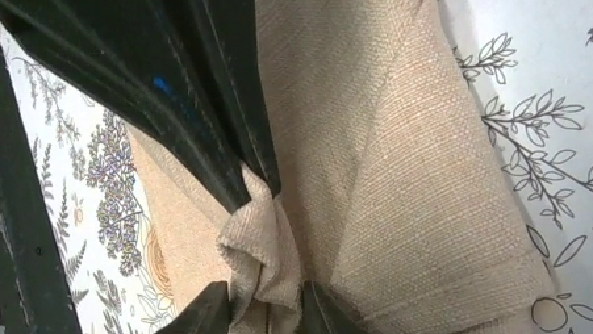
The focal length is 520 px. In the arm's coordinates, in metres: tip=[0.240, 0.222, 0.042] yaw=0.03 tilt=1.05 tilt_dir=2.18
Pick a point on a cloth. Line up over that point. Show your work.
Cloth: at (395, 212)
Spot straight below the gripper: (263, 294)
Gap right in the picture ≈ 0.036 m
Gap up in the picture ≈ 0.024 m
Picture right, in the arm's axes = (cos(yaw), sin(yaw)) = (cos(0.03), sin(0.03)) = (1.000, 0.030)
Picture up, in the arm's axes = (-sin(yaw), cos(yaw)) = (-0.030, 1.000)
Move = gap right × picture right + gap up × picture up = 0.036 × (1.000, 0.030) + 0.024 × (-0.030, 1.000) = (0.035, 0.025) m
Goal = tip + move = (0.240, 0.222) + (0.035, 0.025) = (0.275, 0.247) m
Distance to move = √(0.035² + 0.025²) = 0.043 m
Lined up to begin with (within 0.02 m)? 0.043 ≥ 0.02, so no
